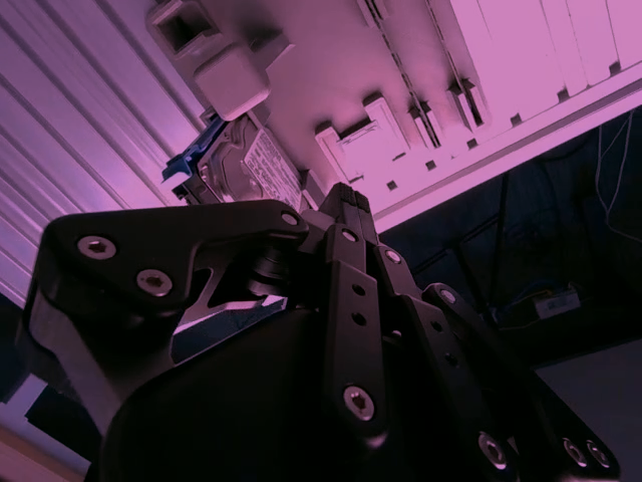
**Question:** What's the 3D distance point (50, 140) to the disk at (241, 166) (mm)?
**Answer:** 232

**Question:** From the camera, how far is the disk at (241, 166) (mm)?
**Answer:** 250

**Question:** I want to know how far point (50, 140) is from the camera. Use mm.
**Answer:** 362

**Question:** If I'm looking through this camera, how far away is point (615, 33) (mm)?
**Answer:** 300

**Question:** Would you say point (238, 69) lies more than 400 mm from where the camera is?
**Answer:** no

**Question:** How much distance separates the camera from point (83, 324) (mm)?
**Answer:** 71

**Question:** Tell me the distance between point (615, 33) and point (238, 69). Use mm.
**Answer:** 297

